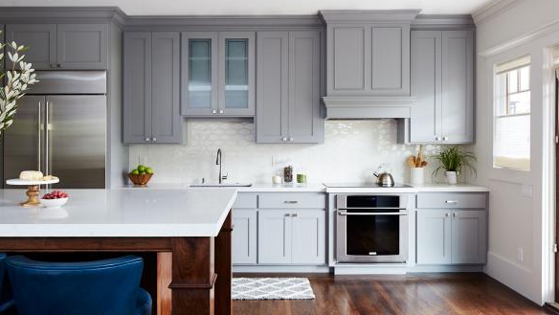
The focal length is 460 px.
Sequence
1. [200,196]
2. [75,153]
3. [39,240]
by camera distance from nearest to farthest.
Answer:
[39,240]
[200,196]
[75,153]

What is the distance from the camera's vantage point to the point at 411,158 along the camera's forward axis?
16.5 ft

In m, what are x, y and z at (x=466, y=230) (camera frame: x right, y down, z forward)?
(1.86, 0.72, 4.58)

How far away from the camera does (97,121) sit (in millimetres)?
4436

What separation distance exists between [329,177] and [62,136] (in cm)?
280

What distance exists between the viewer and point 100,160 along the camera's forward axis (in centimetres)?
443

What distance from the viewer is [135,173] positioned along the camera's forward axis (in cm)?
475

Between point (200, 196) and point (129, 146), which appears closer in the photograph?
point (200, 196)

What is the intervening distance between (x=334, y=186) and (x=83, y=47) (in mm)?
2842

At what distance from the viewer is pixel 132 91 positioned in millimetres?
4795

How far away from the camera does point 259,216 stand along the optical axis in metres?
4.56

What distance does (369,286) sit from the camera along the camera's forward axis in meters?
4.19

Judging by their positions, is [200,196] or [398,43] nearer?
[200,196]

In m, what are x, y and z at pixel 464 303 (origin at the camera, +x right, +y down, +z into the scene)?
(1.51, 1.20, 3.76)

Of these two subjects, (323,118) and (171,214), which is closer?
(171,214)

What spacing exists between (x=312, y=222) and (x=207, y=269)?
9.52ft

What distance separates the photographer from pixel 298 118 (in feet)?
15.8

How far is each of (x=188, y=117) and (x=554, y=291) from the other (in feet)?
12.2

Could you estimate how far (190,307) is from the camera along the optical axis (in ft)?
5.71

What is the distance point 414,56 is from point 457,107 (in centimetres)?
69

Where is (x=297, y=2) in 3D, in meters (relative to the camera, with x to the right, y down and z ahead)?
(0.17, -1.46, 4.34)

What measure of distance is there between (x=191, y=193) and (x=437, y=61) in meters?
3.21

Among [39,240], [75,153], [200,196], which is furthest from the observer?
[75,153]
